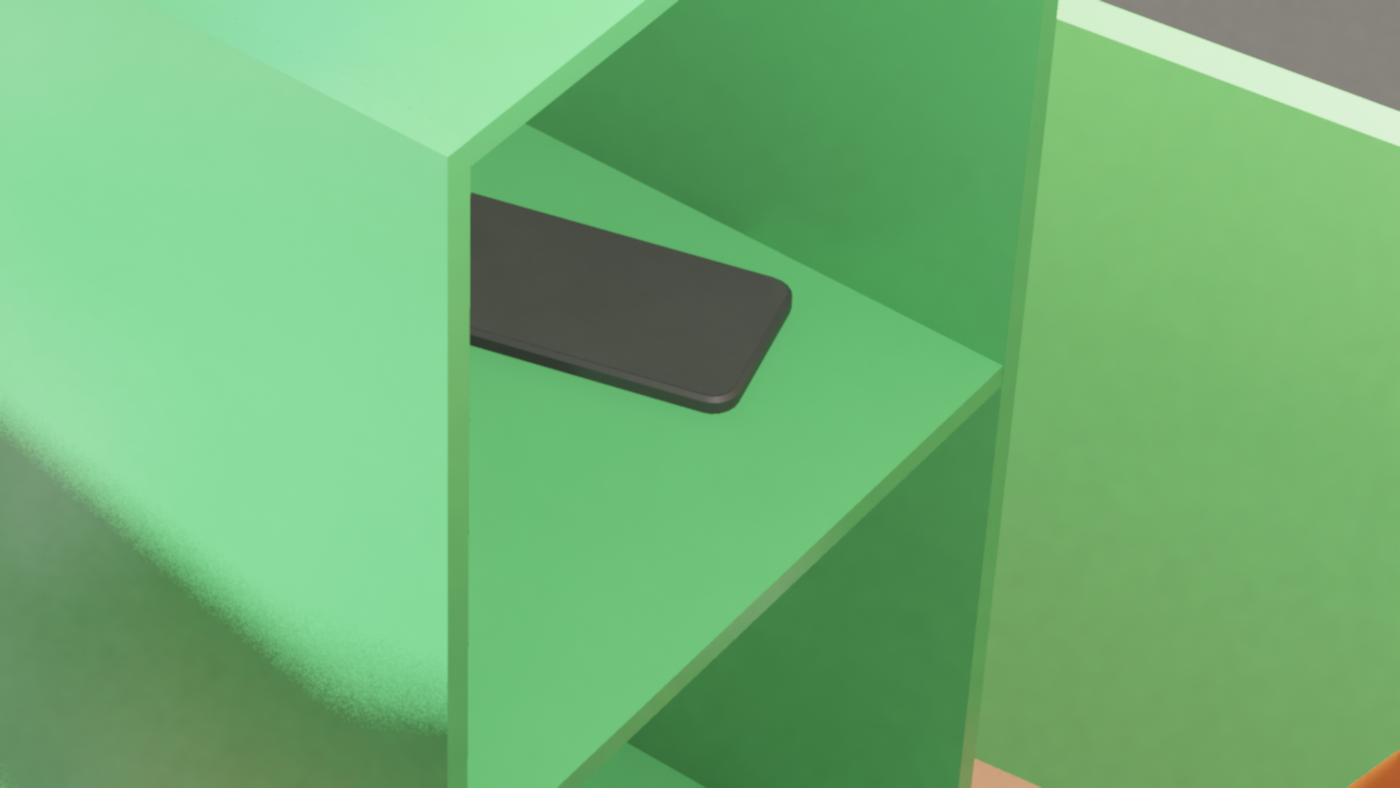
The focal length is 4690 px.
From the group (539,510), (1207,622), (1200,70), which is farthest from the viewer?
(1207,622)

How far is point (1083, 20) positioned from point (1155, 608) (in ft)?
1.01

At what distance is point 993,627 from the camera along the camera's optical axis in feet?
7.11

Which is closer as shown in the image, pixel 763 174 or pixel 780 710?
pixel 763 174

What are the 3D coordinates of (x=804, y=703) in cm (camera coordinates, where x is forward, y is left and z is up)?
(177.7, -4.0, -11.7)

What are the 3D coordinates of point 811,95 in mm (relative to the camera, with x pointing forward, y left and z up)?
(1589, -38, 101)

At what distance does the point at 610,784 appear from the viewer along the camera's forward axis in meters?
1.85

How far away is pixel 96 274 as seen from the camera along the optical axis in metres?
1.35

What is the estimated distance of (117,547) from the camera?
142.8 centimetres

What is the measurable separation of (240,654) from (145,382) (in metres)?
0.10

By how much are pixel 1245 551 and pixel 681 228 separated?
1.603ft

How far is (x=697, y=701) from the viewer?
1.82m

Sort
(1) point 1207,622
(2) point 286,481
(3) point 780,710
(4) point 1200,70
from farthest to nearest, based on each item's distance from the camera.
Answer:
(1) point 1207,622
(4) point 1200,70
(3) point 780,710
(2) point 286,481

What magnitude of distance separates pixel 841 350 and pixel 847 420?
3.5cm

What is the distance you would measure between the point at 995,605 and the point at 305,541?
83.5cm

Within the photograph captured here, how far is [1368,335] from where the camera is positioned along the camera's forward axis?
6.376 ft

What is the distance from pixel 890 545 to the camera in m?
1.69

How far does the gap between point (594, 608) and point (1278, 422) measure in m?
0.56

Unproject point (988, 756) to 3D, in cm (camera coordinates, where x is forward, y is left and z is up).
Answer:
(222.3, -13.7, -17.2)

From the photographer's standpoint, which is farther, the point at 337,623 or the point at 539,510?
the point at 539,510

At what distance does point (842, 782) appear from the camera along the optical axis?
1.79 meters

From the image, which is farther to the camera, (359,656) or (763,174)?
(763,174)

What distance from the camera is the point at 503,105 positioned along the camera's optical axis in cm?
124.2
